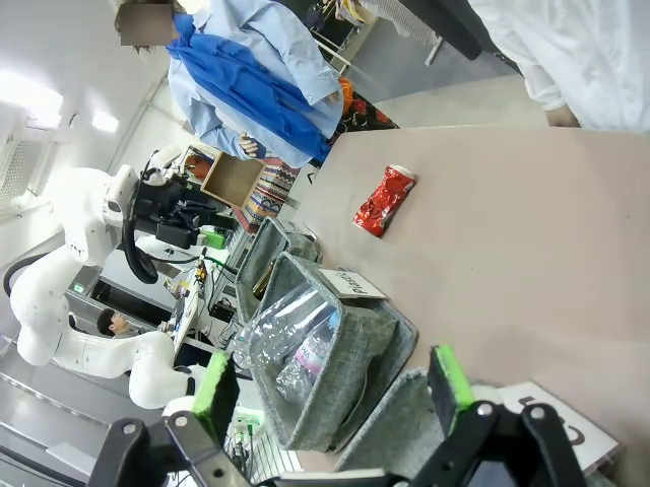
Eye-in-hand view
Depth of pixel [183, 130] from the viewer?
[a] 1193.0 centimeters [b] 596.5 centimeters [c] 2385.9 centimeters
[b]
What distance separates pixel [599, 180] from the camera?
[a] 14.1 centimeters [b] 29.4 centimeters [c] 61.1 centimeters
[b]
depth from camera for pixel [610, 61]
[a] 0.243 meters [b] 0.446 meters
[a]
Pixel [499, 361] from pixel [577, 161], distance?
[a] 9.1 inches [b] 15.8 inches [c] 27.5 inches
[a]
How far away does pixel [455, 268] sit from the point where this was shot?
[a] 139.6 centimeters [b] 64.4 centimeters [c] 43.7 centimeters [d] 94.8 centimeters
[c]
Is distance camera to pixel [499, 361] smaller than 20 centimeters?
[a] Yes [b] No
[b]
